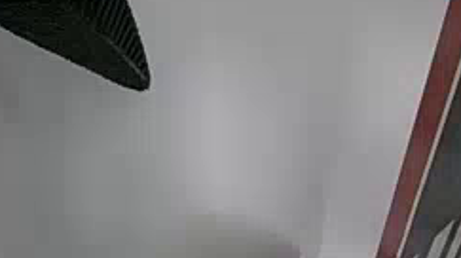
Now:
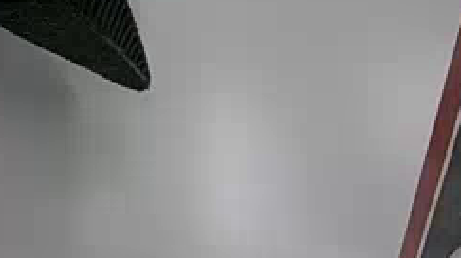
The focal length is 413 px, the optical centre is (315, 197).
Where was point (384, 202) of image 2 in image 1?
[369, 179]
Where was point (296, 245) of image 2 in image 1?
[283, 219]
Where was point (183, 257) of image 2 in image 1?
[176, 226]
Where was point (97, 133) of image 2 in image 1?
[97, 109]
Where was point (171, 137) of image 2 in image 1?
[166, 113]
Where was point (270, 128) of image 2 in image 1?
[259, 106]
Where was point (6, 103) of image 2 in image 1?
[14, 79]
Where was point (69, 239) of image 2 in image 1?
[71, 207]
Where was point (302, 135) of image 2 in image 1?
[290, 114]
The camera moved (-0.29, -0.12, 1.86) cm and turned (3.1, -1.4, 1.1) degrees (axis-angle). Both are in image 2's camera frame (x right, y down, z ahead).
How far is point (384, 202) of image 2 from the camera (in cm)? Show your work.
Same point in image 1: (369, 179)
Lens distortion: small
With the camera's turn undone = (369, 179) rotated by (-3.1, 1.4, -1.1) degrees = (379, 200)
Shift in x = 379 - 384 = -5 px, too small to triangulate
Depth by eye ≈ 48.6 cm
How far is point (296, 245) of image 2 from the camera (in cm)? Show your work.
Same point in image 1: (283, 219)
Lens distortion: small
With the camera's turn undone = (283, 219) rotated by (-3.1, 1.4, -1.1) degrees = (294, 242)
Shift in y = 242 - 245 = -3 px, too small to triangulate
Depth by eye ≈ 37.7 cm
